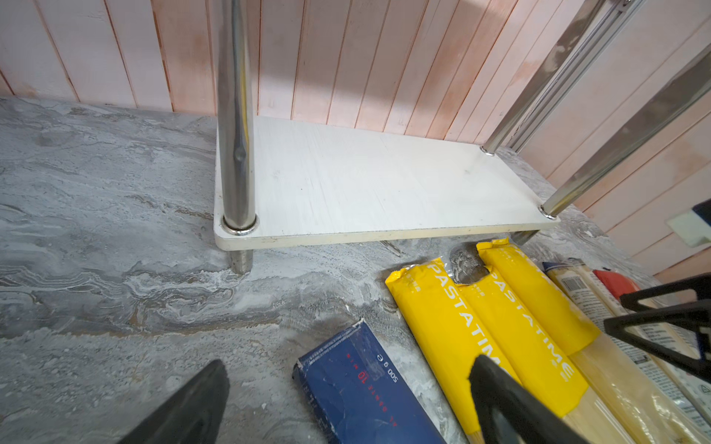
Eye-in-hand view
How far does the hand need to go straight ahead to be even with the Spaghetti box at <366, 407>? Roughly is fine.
around 5 cm

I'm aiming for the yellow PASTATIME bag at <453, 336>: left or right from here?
right

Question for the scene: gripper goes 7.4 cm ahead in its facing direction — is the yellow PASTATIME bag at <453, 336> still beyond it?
yes

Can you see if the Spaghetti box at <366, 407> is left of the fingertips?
no

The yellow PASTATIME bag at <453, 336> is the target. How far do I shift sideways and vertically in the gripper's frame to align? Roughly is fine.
11 cm right, then 12 cm down

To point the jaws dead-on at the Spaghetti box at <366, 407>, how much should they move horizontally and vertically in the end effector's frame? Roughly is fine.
2 cm right, then 10 cm down

